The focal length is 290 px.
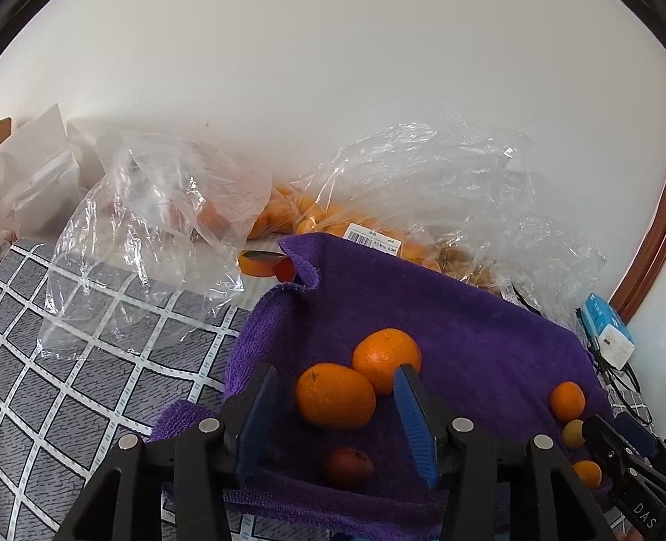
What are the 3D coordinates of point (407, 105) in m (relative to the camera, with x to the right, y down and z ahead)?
(0.092, -0.209, 0.307)

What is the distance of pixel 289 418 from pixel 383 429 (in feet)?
0.182

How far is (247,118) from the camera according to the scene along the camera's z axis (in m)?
0.323

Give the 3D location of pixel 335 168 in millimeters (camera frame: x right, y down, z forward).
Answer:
(3, -113, 301)

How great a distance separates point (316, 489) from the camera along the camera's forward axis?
0.084 meters

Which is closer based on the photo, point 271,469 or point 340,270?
point 271,469

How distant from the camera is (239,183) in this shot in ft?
0.835

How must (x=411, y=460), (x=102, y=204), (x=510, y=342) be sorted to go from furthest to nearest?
(x=510, y=342), (x=102, y=204), (x=411, y=460)

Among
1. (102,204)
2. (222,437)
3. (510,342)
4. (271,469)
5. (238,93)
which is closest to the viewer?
(222,437)

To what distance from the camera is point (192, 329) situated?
6.53 inches

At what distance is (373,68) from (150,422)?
398 mm

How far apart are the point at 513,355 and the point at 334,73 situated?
0.375 metres

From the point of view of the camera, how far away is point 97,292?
15.5 cm

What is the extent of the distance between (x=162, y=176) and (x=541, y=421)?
15.23 inches

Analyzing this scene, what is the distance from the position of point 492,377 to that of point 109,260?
0.325 meters

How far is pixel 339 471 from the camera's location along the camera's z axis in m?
0.105

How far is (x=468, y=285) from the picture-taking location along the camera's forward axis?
0.830 ft

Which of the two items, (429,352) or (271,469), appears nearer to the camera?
(271,469)

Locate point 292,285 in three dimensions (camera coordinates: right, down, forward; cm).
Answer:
(-2.4, 0.9, 16.6)

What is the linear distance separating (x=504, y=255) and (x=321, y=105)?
0.965ft

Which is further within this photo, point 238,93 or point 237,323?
point 238,93

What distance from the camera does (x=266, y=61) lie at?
0.932 ft

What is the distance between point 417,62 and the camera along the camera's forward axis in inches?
10.93
